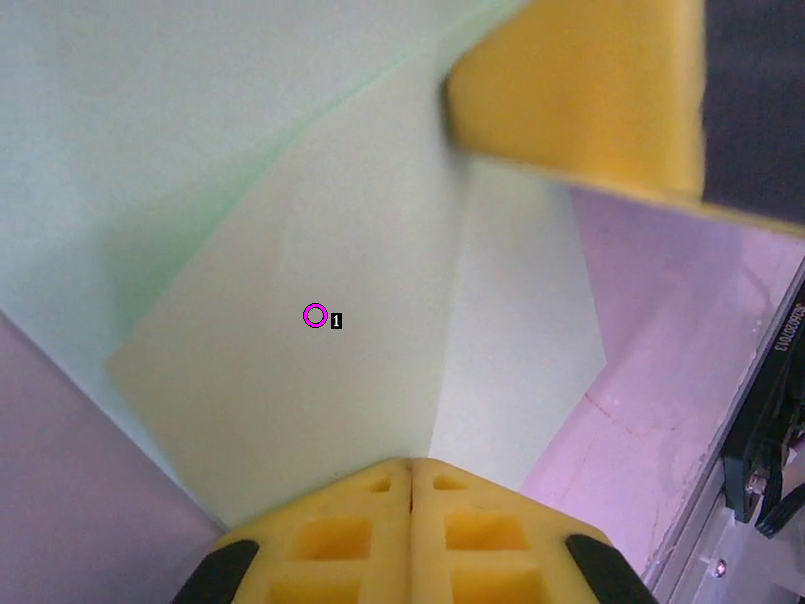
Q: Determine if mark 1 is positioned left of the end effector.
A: Yep
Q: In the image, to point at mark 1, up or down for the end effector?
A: Up
